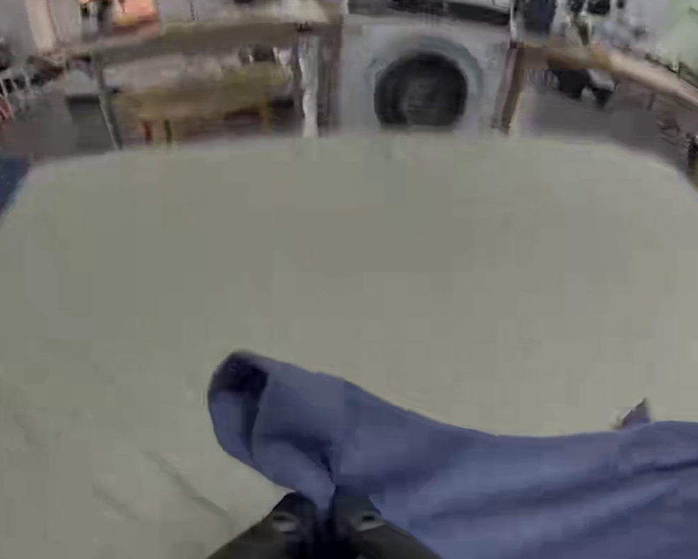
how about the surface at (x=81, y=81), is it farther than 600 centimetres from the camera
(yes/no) No.
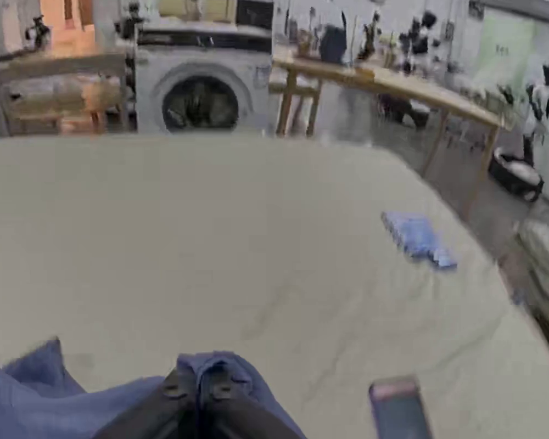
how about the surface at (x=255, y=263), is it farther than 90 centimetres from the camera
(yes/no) No.
